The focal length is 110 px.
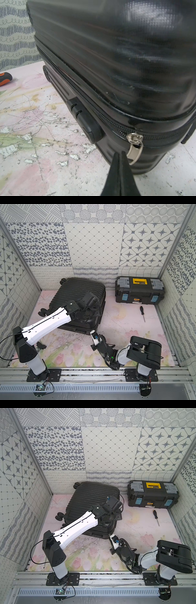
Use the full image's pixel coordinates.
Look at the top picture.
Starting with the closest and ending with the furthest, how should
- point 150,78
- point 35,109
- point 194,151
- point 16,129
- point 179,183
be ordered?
point 150,78
point 179,183
point 194,151
point 16,129
point 35,109

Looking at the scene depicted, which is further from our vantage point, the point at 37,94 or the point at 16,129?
the point at 37,94

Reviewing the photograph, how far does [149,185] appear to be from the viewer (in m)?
0.16

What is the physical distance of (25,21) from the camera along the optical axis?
511 mm

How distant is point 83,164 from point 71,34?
0.18 meters

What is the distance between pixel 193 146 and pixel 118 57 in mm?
254

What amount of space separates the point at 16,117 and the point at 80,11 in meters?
0.28

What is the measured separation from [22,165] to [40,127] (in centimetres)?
7.2

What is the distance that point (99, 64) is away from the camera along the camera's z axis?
87 mm

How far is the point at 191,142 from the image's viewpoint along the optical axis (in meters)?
0.20

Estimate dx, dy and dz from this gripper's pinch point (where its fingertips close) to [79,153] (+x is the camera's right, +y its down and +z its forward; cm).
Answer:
(-5.0, 4.5, 11.8)

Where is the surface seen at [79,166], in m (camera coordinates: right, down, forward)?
(-0.029, 0.107, 0.195)

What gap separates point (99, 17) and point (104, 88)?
47 mm

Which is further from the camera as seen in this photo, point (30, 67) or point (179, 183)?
point (30, 67)

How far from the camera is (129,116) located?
0.08 m

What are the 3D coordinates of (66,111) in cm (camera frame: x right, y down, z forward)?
(-7.6, 3.2, 29.7)

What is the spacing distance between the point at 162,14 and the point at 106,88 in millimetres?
58

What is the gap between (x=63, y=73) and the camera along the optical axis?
0.17 m

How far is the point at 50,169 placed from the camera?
19.8 centimetres

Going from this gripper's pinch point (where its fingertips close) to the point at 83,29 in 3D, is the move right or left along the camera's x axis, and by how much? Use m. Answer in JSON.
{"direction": "left", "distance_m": 0.029}

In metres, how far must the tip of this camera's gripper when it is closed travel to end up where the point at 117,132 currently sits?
0.02

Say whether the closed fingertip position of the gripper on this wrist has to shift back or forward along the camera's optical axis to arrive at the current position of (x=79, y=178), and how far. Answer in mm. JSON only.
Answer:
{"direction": "forward", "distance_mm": 87}

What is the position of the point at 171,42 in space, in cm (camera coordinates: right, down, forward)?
(3.9, -2.7, 5.1)

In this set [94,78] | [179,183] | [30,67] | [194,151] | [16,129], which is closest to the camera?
[94,78]

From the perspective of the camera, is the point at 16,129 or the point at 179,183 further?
the point at 16,129

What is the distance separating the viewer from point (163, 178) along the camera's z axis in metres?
0.17

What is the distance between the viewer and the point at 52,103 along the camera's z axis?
325mm
